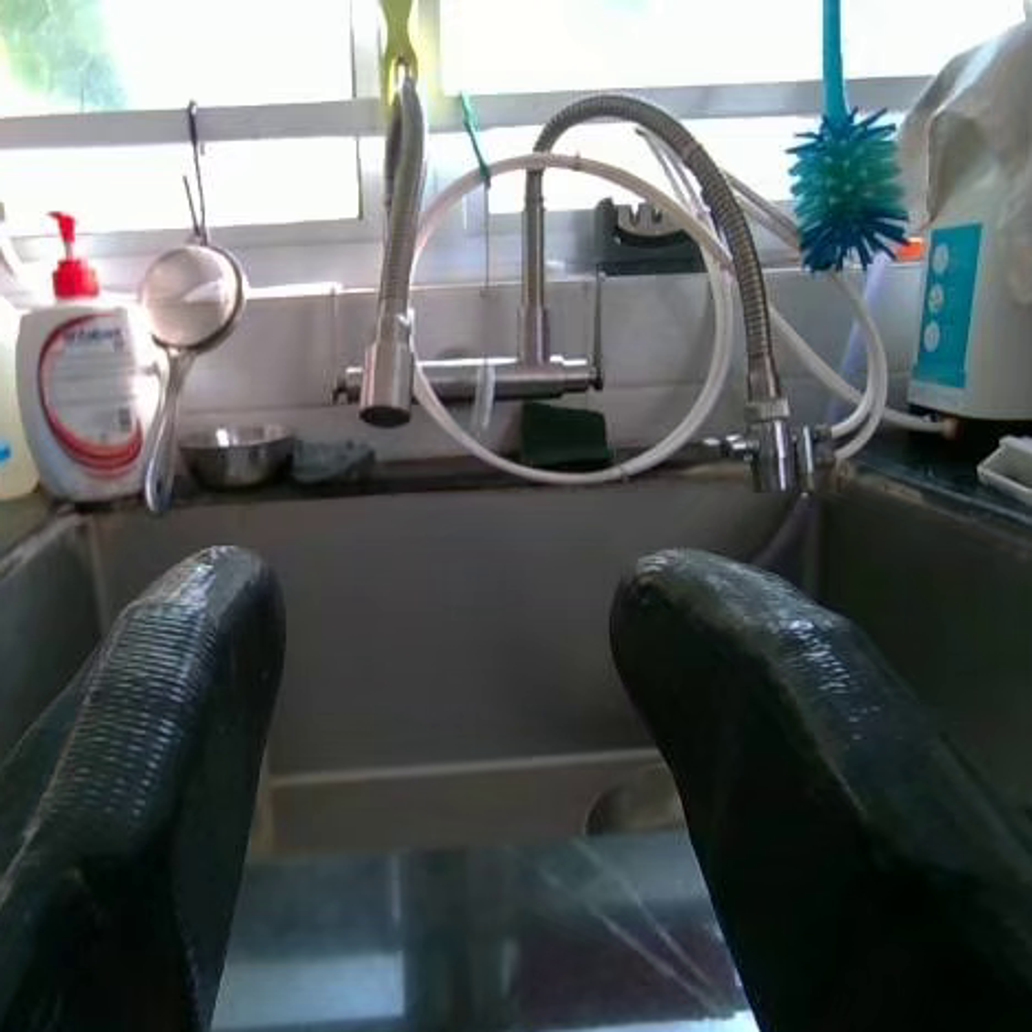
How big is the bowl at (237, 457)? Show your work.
Actual size ≈ 7.1 cm
Opposite edges: (187, 462), (292, 452)
Size in the image = √((292 − 187)² + (462 − 452)²) = 105 px
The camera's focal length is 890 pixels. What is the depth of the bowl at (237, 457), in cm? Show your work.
Depth = focal length × actual size ÷ size in the image = 890 × 7.1 ÷ 105 = 60.2 cm
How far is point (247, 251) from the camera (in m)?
0.70
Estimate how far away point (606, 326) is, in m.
0.64
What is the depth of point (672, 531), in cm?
61.7
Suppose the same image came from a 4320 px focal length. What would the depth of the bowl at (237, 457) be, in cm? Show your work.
Depth = focal length × actual size ÷ size in the image = 4320 × 7.1 ÷ 105 = 292.1 cm
